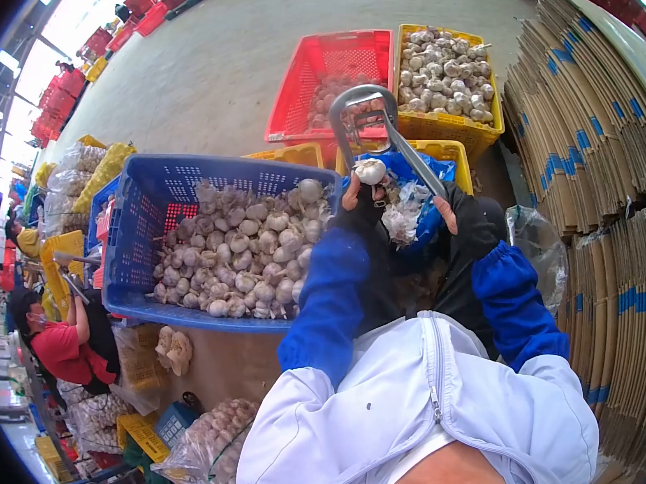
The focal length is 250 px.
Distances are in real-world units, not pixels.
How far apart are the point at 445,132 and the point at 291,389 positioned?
2.948ft

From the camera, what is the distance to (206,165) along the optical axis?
58.8 cm

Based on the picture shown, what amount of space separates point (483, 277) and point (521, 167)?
2.370ft

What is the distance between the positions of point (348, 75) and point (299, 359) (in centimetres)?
119.8

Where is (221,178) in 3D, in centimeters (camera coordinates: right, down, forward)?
(-29.2, -18.1, 66.6)

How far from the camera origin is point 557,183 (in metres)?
0.483

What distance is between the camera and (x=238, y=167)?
2.028 ft

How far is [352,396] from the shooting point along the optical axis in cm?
22.6

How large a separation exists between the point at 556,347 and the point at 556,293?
213mm

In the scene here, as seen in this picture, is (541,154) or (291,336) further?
(541,154)

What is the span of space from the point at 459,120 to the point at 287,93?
0.647 metres

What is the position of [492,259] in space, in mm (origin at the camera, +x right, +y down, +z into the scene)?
(237, 24, 296)

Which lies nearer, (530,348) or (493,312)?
(530,348)

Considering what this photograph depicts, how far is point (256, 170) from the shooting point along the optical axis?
632 mm

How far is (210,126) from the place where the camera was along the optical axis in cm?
130.3

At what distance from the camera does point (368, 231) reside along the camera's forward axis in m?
0.430

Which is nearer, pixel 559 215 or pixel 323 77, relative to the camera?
pixel 559 215

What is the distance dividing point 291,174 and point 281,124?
0.342m

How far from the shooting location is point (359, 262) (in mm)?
409

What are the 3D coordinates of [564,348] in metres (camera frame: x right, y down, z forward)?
(0.361, 0.165, 0.220)

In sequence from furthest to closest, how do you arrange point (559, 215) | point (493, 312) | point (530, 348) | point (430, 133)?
point (430, 133) → point (559, 215) → point (493, 312) → point (530, 348)

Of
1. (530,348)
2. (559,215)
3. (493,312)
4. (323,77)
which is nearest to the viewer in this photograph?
(530,348)

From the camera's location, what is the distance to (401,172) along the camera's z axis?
65.0cm
